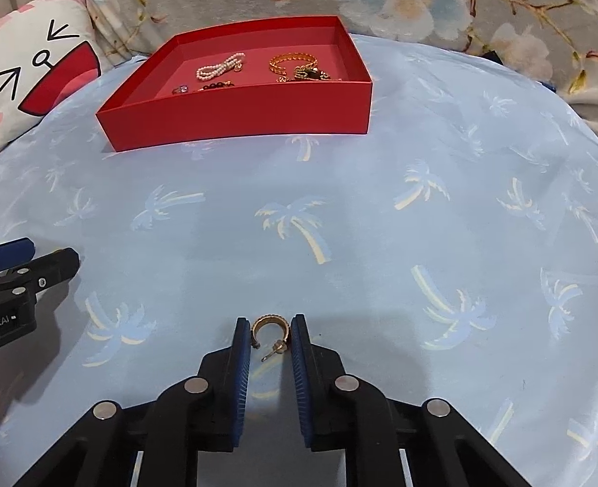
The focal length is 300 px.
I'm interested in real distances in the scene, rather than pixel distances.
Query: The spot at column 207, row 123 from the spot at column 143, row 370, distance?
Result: ~0.196 meters.
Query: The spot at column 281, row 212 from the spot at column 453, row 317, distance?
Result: ~0.112 meters.
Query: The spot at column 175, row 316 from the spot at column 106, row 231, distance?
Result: ~0.093 meters.
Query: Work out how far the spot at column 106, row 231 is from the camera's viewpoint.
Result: ~0.174 meters.
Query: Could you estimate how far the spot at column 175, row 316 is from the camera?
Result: ~0.133 meters.
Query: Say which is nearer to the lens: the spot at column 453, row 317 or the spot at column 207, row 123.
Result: The spot at column 453, row 317.
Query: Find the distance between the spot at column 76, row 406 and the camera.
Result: ~0.097 meters.
